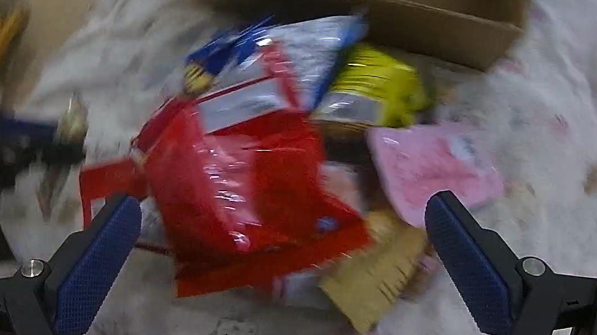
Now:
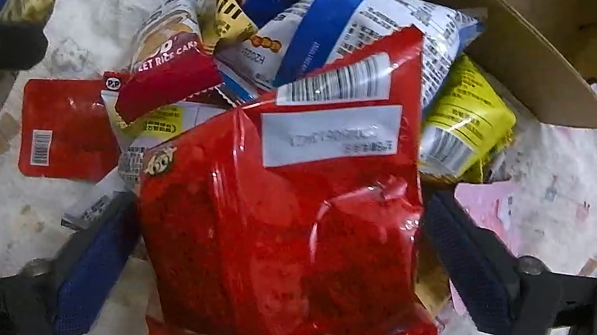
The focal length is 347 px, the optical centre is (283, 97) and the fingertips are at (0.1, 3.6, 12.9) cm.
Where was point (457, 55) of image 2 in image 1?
[345, 44]
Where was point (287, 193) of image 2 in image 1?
[224, 147]
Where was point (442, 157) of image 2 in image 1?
[350, 111]
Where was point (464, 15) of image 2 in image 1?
[347, 17]
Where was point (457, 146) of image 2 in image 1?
[361, 101]
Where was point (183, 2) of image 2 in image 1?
[175, 86]
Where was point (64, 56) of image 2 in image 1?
[104, 146]
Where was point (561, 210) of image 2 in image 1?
[535, 133]
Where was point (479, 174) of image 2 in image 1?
[406, 121]
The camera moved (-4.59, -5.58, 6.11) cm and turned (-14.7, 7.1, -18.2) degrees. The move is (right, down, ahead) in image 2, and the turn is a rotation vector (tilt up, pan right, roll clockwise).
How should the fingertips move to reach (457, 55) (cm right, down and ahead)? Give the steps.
Match in image 1: (345, 44)
Lens distortion: too large to triangulate
Estimated depth ≈ 14.2 cm
Right of the camera ≈ 7.9 cm
Down from the camera ≈ -1.9 cm
Offset = (right, down, depth) - fingertips = (7.9, -1.9, 14.2) - (0.1, 3.6, 12.9) = (7.8, -5.5, 1.3) cm
Between the fingers? no
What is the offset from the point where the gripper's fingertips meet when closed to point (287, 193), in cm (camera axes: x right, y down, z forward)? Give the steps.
Match in image 1: (224, 147)
Lens distortion: small
With the camera's turn undone = (224, 147) rotated by (14.7, -7.1, 18.2) degrees = (180, 30)
Shift in y = 30 - 193 = -163 px
Pixels from centre = 30 - 97 = -67 px
Depth = (focal length · move down - pixels from centre · move ahead) / shift = (347 · (-5.58) - (-67) · 6.11) / (-163) = (-1936.26 - (-409.37)) / (-163) = -1526.89 / (-163) = 9.4 cm
Right of the camera = (x - centre x) · depth / focal length = (287 - 283) · 9.4 / 347 = 0.1 cm
Down from the camera = (y - centre y) · depth / focal length = (193 - 97) · 9.4 / 347 = 2.6 cm
Offset = (right, down, depth) - fingertips = (0.1, 2.6, 9.4) - (0.1, 3.6, 12.9) = (0.0, -1.0, -3.5) cm
Between the fingers? no
